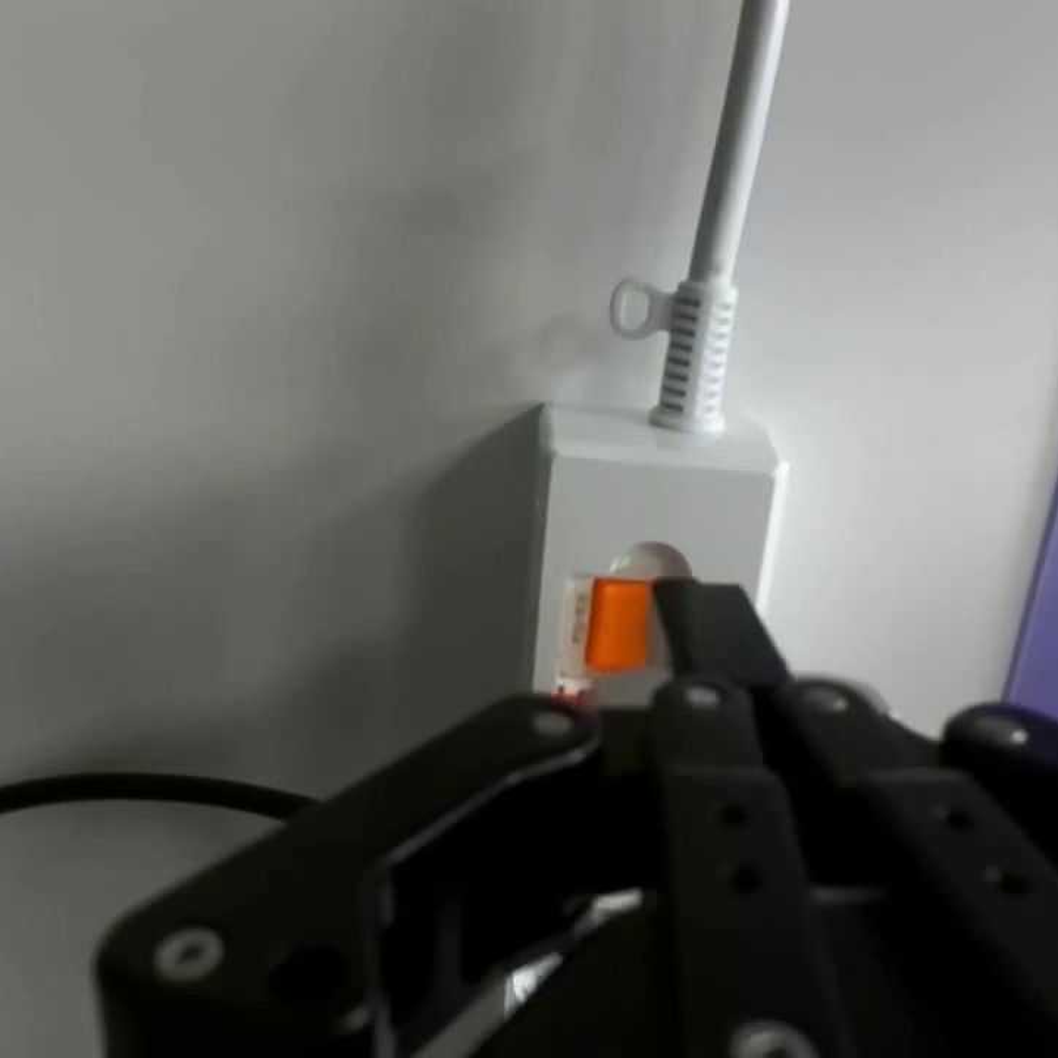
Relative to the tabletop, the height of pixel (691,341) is 2.4 centimetres.
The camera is 24.1 centimetres above the tabletop.
